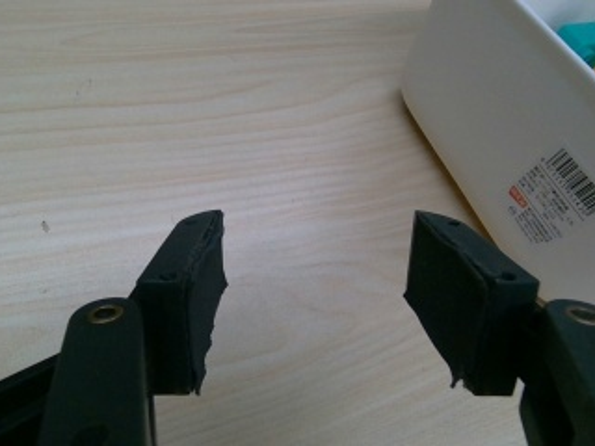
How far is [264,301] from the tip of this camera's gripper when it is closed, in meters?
0.058

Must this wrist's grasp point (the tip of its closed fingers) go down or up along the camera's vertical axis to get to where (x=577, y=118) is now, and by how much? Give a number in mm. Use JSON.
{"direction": "up", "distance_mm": 43}

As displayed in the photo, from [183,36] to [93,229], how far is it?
13.6 cm

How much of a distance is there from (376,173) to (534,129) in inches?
2.93

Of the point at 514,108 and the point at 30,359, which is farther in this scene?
the point at 514,108

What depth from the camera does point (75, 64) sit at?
209 millimetres

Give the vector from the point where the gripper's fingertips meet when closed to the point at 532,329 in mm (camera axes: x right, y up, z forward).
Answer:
(37, -12, -40)

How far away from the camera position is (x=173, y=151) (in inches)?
7.58

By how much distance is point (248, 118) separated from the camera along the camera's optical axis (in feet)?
0.698

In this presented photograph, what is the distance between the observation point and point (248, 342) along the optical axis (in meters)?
0.154

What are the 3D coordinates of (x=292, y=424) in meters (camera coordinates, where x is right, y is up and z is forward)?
(-0.002, -0.071, 0.142)

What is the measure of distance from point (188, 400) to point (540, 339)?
114 mm

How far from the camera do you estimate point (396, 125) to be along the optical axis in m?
0.232

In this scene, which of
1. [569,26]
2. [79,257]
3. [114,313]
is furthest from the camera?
[569,26]

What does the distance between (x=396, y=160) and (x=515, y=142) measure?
0.064m

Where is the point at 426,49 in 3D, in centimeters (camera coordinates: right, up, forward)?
(6.4, 8.6, 20.1)

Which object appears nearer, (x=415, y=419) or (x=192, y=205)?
(x=415, y=419)

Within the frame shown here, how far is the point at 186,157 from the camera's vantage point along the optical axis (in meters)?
0.192

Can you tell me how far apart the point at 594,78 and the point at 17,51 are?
257 millimetres

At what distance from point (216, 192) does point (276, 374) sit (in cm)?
8.4

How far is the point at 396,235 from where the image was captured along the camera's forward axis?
7.59 inches

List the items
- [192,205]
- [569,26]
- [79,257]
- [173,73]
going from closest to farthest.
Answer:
[79,257], [192,205], [173,73], [569,26]

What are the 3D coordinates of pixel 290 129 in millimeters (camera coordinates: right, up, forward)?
(-4, 50, 215)

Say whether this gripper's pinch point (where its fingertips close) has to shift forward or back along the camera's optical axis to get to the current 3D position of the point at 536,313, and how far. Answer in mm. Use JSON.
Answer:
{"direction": "back", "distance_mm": 40}

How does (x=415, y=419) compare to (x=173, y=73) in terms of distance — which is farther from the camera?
(x=173, y=73)

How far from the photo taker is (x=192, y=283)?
0.247 feet

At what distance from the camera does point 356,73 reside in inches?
9.80
